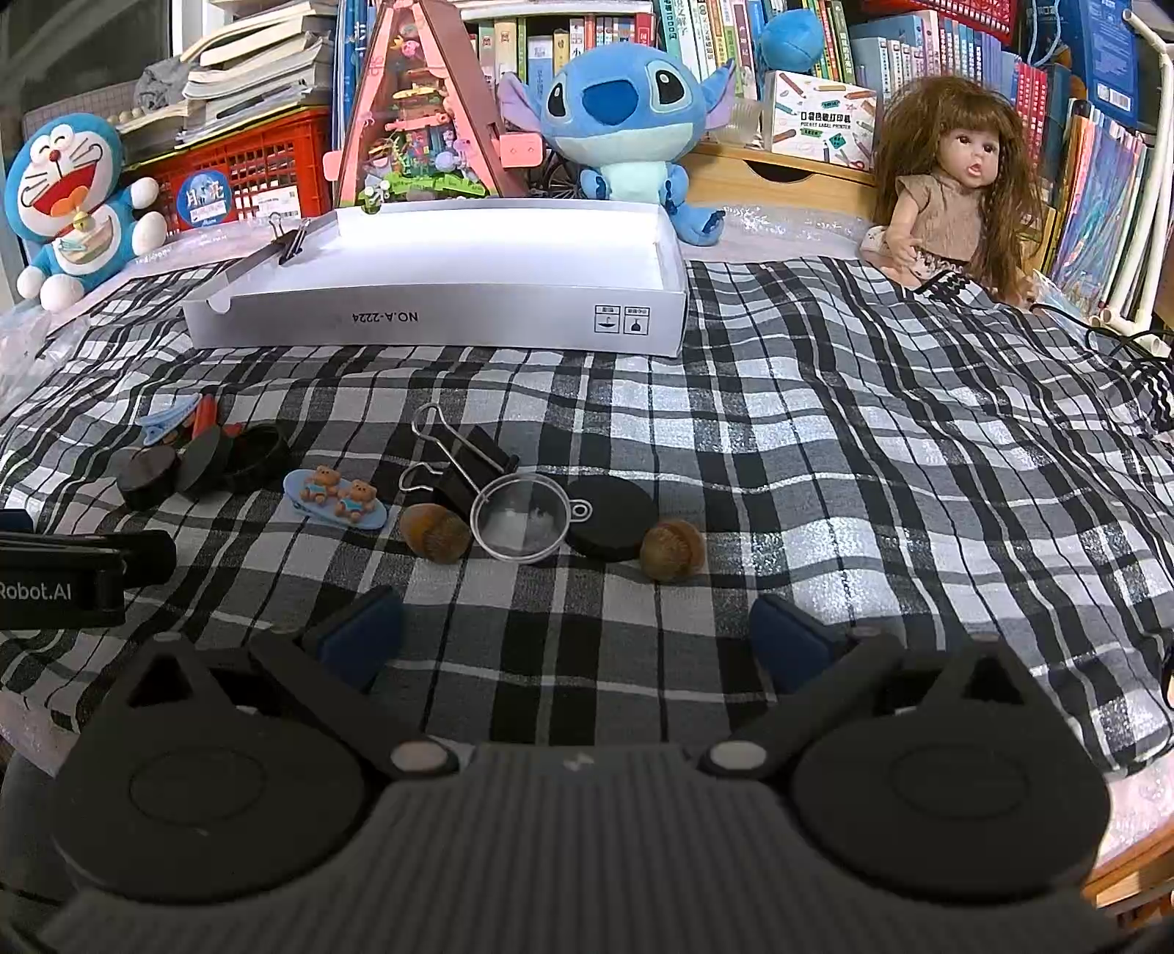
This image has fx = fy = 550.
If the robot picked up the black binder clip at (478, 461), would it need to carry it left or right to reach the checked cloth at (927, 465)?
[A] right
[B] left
[A] right
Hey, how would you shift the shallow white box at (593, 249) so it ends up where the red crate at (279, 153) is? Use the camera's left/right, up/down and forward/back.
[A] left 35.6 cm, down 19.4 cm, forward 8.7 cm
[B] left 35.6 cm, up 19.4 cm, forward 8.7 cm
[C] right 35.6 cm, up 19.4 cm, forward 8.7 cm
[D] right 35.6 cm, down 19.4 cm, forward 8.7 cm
[B] left 35.6 cm, up 19.4 cm, forward 8.7 cm
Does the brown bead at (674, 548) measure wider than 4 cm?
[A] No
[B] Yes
[A] No
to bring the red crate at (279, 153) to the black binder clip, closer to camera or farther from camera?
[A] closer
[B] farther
[A] closer
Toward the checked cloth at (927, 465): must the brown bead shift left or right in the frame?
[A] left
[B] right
[B] right
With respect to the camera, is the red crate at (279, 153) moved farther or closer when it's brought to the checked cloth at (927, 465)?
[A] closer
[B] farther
[A] closer
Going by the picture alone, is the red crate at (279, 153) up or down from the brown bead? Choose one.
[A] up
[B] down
[A] up
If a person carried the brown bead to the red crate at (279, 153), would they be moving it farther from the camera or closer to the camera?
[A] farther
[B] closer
[A] farther
